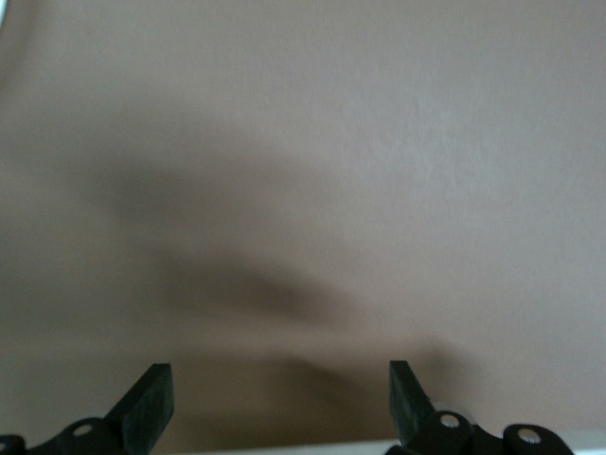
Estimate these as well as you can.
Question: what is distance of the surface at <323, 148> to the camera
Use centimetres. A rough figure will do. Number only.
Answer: 20

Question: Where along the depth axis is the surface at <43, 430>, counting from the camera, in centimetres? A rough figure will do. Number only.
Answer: 23

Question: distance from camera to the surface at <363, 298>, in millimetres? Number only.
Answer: 216

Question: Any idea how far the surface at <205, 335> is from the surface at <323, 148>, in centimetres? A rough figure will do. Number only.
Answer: 13

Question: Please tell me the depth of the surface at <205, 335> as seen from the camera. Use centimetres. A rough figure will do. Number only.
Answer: 22

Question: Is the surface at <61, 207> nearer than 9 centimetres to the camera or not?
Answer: No

